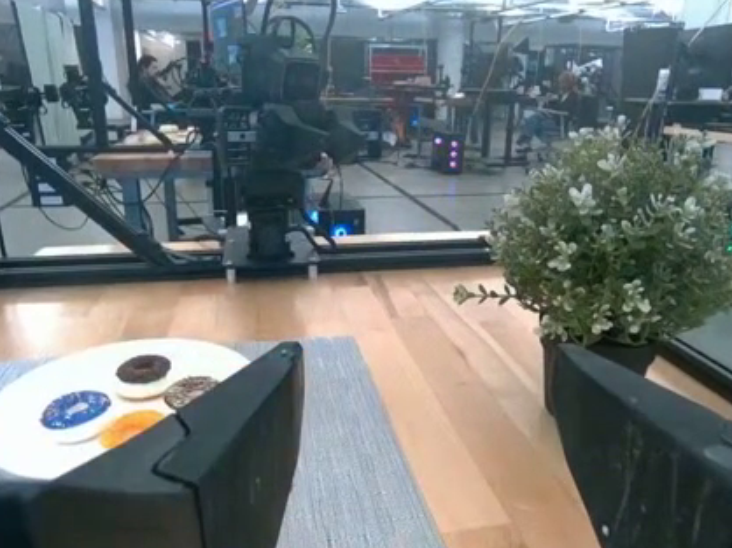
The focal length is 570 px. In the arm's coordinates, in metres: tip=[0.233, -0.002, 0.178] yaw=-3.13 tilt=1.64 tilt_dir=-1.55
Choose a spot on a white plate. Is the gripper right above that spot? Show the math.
White plate: pixel (20, 445)
Going straight down, the gripper lands: below the image
Error right in the image ≈ -0.252 m
Error up in the image ≈ 0.243 m
Image right, in the arm's axes = (cos(yaw), sin(yaw)) = (cos(-3.13), sin(-3.13)) = (-1.000, -0.012)
Image up, in the arm's axes = (-sin(yaw), cos(yaw)) = (0.012, -1.000)
Move = error right × image right + error up × image up = -0.252 × (-1.000, -0.012) + 0.243 × (0.012, -1.000) = (0.255, -0.240) m
New position = tip + move = (0.233, -0.002) + (0.255, -0.240) = (0.488, -0.242) m
Length of the move = √(0.255² + (-0.240)²) = 0.350 m
Lined up (within 0.02 m)? 0.350 ≥ 0.02, so no
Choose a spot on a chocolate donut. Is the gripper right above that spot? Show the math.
Chocolate donut: pixel (144, 368)
Going straight down, the gripper lands: below the image
Error right in the image ≈ -0.199 m
Error up in the image ≈ 0.336 m
Image right, in the arm's axes = (cos(yaw), sin(yaw)) = (cos(-3.13), sin(-3.13)) = (-1.000, -0.012)
Image up, in the arm's axes = (-sin(yaw), cos(yaw)) = (0.012, -1.000)
Move = error right × image right + error up × image up = -0.199 × (-1.000, -0.012) + 0.336 × (0.012, -1.000) = (0.203, -0.334) m
New position = tip + move = (0.233, -0.002) + (0.203, -0.334) = (0.436, -0.336) m
Length of the move = √(0.203² + (-0.334)²) = 0.391 m
Lined up (within 0.02 m)? 0.391 ≥ 0.02, so no
